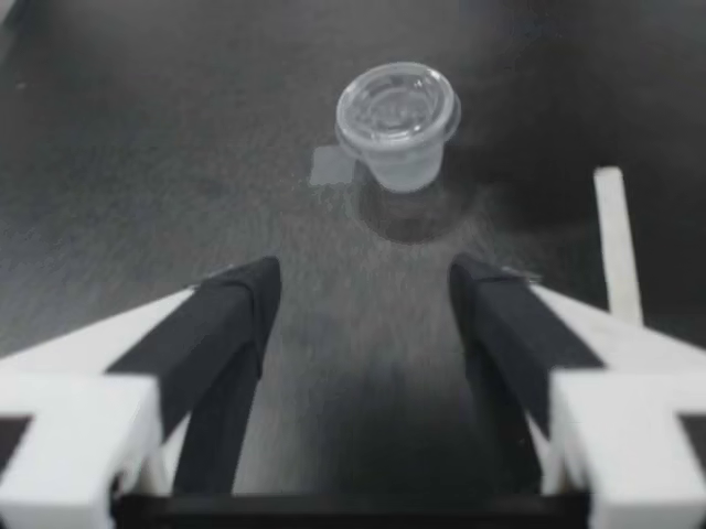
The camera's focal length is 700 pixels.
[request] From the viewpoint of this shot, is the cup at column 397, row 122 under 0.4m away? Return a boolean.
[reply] true
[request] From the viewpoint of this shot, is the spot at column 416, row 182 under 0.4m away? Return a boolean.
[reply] true
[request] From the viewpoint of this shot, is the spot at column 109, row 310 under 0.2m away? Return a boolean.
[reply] false
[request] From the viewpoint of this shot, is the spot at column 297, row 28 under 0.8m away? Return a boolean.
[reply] true
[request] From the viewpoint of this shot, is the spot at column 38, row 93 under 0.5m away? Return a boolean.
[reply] true
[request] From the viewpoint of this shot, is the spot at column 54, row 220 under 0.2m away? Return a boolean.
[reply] false
